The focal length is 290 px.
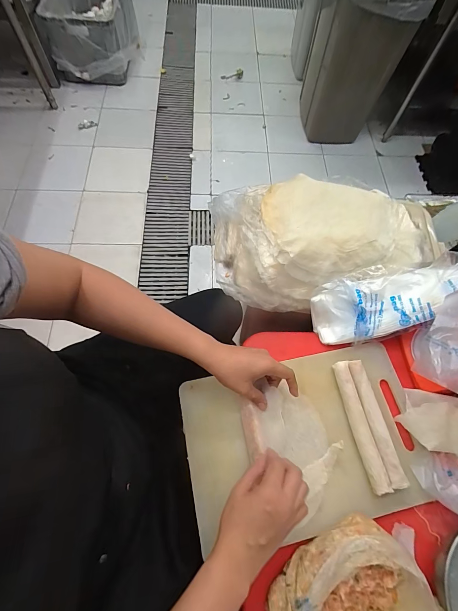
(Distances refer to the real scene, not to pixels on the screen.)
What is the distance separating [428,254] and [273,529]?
561 mm

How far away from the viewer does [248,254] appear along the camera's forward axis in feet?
1.96

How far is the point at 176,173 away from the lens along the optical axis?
5.050 feet

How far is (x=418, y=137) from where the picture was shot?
5.442 feet

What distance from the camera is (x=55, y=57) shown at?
174.2 centimetres

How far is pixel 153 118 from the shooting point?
5.636 ft

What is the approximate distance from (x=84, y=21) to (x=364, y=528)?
7.768ft

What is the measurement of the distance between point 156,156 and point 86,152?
1.206ft

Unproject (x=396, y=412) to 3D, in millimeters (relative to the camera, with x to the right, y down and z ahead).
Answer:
(298, 191, 524)

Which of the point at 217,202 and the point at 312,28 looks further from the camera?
the point at 312,28

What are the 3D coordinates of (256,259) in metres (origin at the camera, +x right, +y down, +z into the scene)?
(0.054, -0.090, 0.578)

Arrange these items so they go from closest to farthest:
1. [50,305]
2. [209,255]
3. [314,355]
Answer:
[50,305] < [314,355] < [209,255]

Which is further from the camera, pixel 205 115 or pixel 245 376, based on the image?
pixel 205 115

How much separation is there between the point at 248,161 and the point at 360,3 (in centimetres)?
76.9

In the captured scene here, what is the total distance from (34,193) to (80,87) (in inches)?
32.47

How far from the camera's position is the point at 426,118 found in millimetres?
1564

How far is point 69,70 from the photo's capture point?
1785 mm

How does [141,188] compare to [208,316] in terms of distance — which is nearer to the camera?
[208,316]

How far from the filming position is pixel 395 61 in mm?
1266

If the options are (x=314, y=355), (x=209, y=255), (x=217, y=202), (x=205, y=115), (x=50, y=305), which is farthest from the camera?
(x=205, y=115)

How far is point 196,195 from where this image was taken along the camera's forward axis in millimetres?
1468

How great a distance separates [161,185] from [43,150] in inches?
27.17

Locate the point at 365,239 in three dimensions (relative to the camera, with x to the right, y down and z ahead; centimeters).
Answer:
(25.5, -12.3, 54.9)
